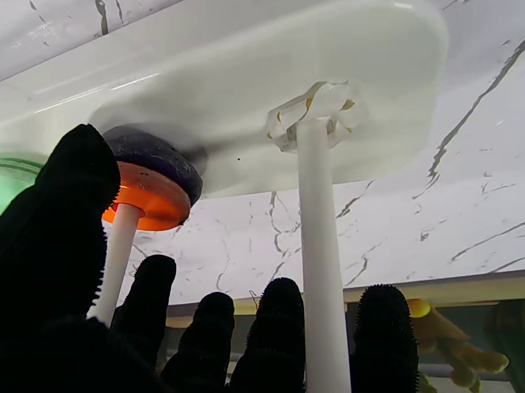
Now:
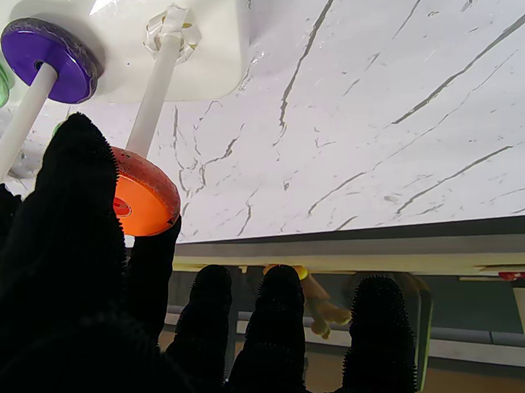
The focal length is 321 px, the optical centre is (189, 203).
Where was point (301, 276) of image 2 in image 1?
[421, 312]
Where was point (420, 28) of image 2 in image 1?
out of view
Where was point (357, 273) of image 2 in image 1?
[501, 303]
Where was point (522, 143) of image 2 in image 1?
out of view
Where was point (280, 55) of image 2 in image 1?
[447, 96]
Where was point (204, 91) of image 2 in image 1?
[345, 173]
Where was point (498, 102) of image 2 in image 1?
out of view
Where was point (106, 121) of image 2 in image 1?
hidden
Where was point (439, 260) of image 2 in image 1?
out of view
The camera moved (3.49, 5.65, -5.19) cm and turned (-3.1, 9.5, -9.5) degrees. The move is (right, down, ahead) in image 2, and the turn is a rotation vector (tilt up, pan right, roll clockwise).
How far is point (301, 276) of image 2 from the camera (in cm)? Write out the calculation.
Match in image 1: (421, 312)
Lens distortion: small
Without the rotation = (421, 312) rotated by (3.1, -9.5, 9.5) degrees = (328, 313)
Shift in y = 313 − 276 = 37 px
Pixels from centre = 313 − 203 = 110 px
Depth = (focal length × move down − pixels from centre × move ahead) ÷ shift = (321 × 5.65 − 110 × (-5.19)) ÷ 37 = (1813.65 − (-570.9)) ÷ 37 = 2384.55 ÷ 37 = 64.4 cm
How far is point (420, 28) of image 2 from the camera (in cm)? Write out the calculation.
Match in image 1: out of view, so can't triangulate
Estimated depth ≈ 16.8 cm
